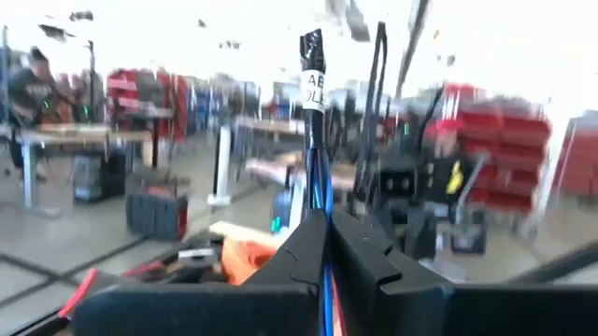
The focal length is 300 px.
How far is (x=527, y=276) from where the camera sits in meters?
0.46

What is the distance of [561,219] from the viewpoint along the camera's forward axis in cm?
362.3

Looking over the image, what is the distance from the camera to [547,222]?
3.62 m

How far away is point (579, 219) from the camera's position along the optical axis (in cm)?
357.8

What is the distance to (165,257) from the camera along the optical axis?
1.831 feet

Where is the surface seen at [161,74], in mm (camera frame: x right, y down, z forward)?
(-1821, -1264, 3915)

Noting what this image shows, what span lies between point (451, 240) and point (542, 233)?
4.05 metres

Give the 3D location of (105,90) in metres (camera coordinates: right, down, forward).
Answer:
(-2.323, -0.963, 3.555)

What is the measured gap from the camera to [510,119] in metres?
3.52

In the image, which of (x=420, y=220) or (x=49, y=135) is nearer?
(x=420, y=220)

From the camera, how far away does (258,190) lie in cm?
422.8

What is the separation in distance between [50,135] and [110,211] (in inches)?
37.49

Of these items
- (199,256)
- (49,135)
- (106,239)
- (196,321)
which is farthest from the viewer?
(49,135)

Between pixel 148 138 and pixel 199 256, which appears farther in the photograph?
pixel 148 138

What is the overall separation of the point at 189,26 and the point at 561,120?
4.50m

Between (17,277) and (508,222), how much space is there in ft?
16.15

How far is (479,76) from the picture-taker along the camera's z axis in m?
3.50
